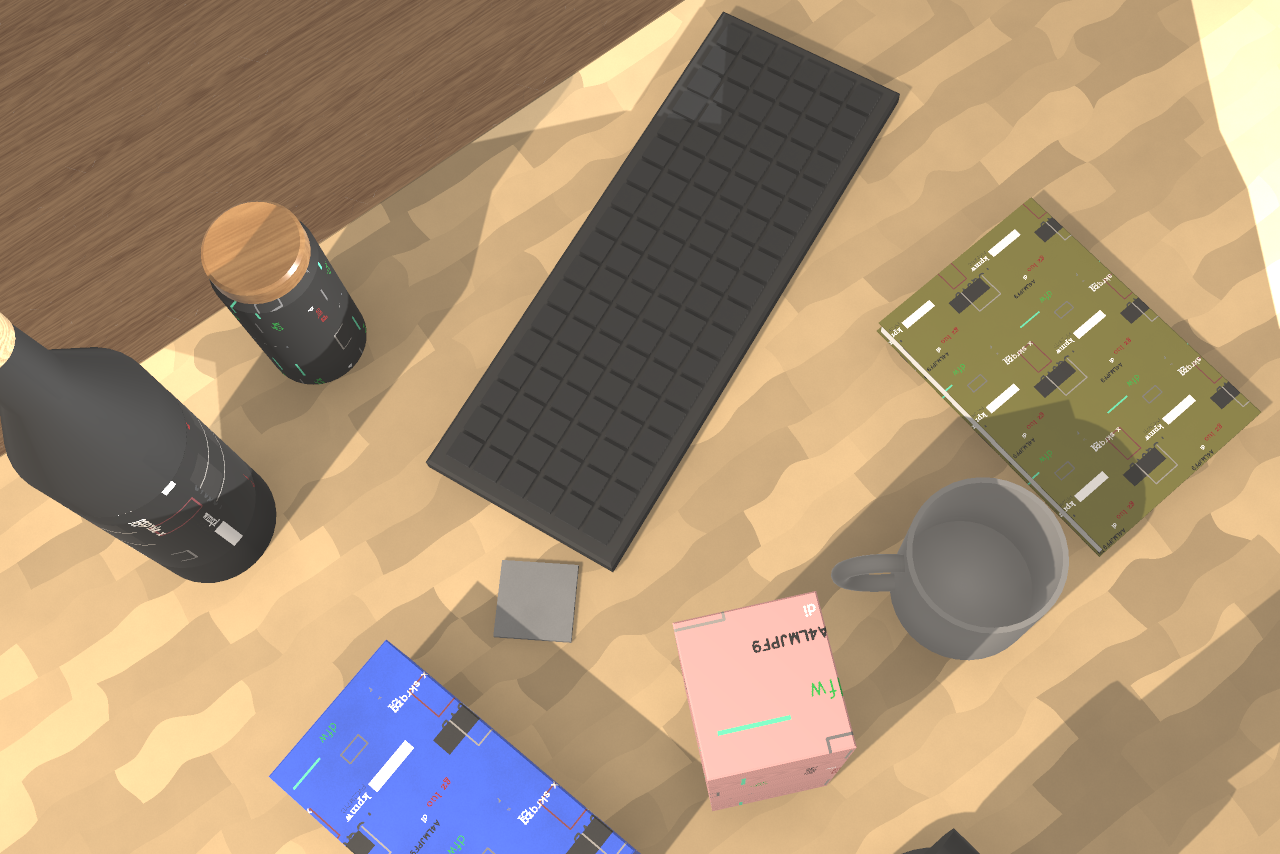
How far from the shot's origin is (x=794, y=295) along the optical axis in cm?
88.1

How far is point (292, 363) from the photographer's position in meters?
0.84

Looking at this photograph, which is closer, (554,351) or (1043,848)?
(1043,848)

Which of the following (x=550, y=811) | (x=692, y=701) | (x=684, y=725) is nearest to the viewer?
(x=692, y=701)

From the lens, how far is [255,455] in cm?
86.8

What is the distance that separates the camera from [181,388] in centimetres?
88.5

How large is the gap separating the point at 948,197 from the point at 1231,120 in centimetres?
18.8

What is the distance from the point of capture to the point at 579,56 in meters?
1.76

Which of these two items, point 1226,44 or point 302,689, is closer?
point 302,689

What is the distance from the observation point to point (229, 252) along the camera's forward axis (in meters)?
0.76

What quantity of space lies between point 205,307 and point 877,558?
45.14 inches

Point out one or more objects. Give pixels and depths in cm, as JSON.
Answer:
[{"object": "keyboard", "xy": [663, 290], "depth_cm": 86.9}, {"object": "book", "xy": [1067, 374], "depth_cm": 84.0}]

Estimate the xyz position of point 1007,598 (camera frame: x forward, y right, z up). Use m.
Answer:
(0.809, 0.209, -0.098)

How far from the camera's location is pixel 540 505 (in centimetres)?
82.9

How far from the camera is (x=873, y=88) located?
2.982 feet

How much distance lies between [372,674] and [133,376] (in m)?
0.20

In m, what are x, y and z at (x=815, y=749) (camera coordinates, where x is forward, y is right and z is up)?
(0.600, 0.074, -0.136)

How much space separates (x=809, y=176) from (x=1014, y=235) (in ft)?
0.43
